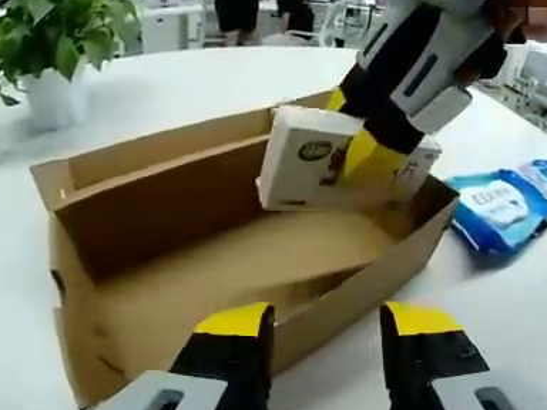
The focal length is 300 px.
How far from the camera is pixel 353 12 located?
227.8 cm

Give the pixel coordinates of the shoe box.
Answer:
(220, 249)

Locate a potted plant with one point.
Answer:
(56,33)

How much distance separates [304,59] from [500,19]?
0.855 meters

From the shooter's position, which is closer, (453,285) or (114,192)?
(114,192)

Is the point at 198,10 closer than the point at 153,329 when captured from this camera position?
No

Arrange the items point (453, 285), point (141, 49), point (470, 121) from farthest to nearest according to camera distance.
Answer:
point (141, 49) > point (470, 121) > point (453, 285)

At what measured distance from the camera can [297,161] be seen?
0.559 feet

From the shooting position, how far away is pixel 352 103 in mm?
184

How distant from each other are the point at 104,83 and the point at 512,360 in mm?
965

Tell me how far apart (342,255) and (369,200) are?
85mm

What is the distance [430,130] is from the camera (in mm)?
134

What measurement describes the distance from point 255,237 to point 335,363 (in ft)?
0.468

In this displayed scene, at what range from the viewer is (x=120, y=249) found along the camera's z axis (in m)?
0.242

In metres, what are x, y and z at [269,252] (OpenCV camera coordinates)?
(-0.004, 0.044, 0.280)

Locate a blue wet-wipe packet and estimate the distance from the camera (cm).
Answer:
(516, 204), 28.2 cm

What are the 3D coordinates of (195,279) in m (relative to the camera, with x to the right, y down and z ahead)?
(-0.070, 0.066, 0.255)

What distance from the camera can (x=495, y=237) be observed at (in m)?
0.240

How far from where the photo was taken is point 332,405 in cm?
17.5

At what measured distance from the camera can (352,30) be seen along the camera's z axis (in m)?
2.402

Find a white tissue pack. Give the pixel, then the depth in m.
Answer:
[316,158], 0.171 m
